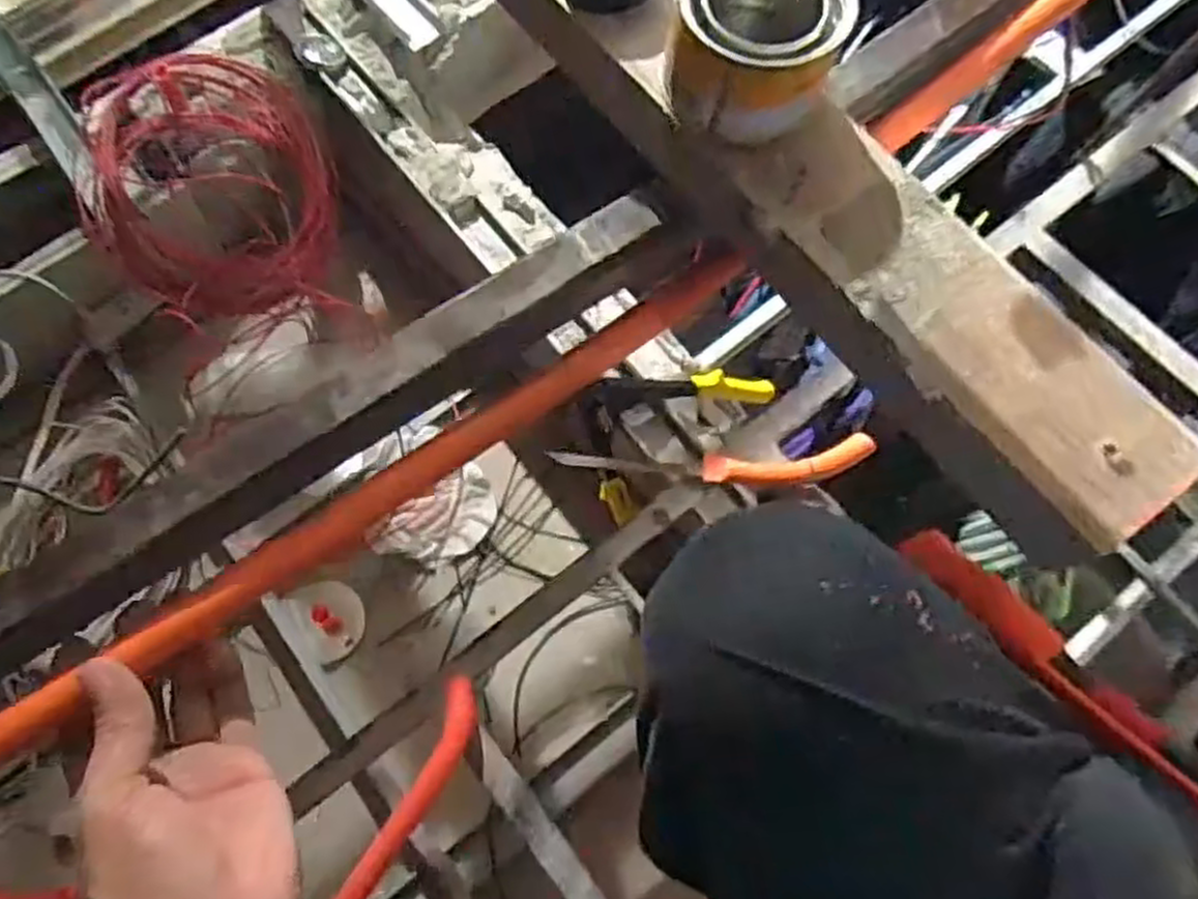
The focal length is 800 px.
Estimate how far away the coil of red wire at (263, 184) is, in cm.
98.0
